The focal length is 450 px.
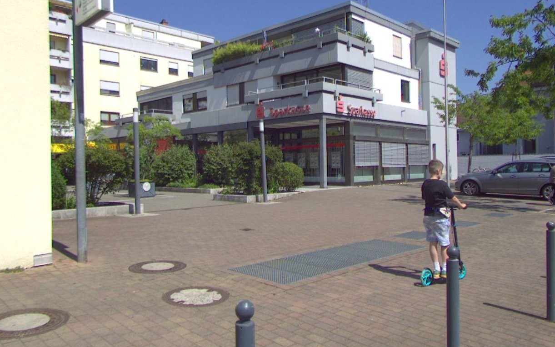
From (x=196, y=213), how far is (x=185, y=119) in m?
20.0

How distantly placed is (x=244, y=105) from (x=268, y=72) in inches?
110

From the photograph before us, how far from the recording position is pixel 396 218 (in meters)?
11.6

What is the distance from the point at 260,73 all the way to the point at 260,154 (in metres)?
10.1

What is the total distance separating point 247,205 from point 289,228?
564 cm

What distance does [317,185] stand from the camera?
2376 cm

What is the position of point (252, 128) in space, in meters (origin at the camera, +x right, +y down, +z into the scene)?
(-1.41, -2.40, 24.86)

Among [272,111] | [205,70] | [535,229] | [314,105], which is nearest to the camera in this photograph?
[535,229]

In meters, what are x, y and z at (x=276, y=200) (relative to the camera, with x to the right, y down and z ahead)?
(-0.05, 1.00, 17.38)

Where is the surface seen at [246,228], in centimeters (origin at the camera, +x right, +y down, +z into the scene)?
(-68, 113, 979)

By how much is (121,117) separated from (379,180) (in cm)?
2035

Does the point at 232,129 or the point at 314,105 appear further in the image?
the point at 232,129

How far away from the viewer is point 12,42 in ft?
18.6

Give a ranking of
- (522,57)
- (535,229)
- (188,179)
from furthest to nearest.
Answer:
(188,179) > (522,57) > (535,229)

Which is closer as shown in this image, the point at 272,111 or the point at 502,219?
the point at 502,219

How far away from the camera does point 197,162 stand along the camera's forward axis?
2812 centimetres

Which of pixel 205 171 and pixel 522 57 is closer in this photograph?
pixel 522 57

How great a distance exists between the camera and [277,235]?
345 inches

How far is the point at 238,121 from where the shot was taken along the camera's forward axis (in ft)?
83.0

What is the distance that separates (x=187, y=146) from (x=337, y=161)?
30.3 ft

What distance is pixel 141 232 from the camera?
29.6 feet

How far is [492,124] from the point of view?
22358 mm

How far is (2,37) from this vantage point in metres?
5.56
